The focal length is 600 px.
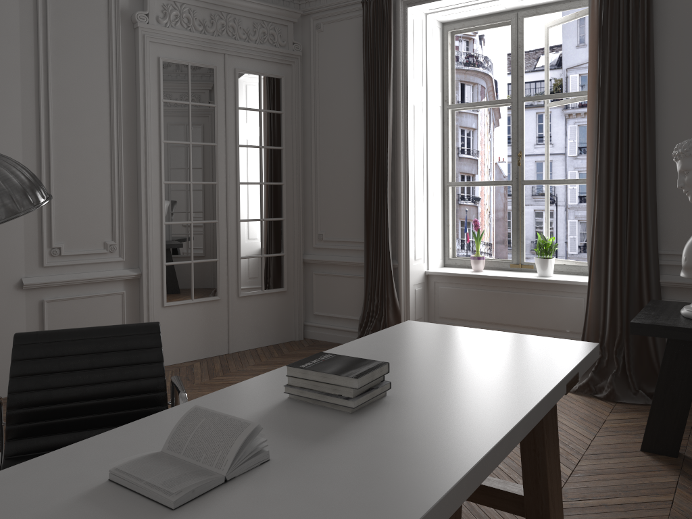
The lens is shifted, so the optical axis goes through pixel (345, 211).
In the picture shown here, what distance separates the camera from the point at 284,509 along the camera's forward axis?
1.19 meters

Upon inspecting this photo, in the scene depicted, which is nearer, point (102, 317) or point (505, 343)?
point (505, 343)

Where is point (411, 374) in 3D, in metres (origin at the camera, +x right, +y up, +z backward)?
(0.23, -0.57, -2.08)

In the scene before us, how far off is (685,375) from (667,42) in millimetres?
2261

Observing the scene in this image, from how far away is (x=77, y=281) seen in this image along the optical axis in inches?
175

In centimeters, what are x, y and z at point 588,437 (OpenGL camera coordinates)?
(137, -128, -337)

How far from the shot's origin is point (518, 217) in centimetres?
532

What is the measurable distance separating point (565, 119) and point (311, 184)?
12.9ft

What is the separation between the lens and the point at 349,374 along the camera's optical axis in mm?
1728

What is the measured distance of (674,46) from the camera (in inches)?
159

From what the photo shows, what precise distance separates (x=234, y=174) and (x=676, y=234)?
138 inches

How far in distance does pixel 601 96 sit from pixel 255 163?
2917 millimetres

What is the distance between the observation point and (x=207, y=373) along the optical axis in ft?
15.4

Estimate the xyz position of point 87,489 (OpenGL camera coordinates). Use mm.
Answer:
(-552, -595, -1275)

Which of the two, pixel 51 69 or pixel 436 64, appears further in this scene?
pixel 436 64

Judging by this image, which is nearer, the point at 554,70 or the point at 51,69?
the point at 51,69

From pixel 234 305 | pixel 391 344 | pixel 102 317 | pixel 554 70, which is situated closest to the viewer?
pixel 391 344

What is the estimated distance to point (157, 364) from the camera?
211 cm

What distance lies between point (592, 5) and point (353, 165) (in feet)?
7.73

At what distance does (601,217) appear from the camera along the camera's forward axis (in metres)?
4.20

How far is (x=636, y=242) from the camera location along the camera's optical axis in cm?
409

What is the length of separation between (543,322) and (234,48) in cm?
353

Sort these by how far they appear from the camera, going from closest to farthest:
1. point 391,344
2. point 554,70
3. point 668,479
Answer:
1. point 391,344
2. point 668,479
3. point 554,70
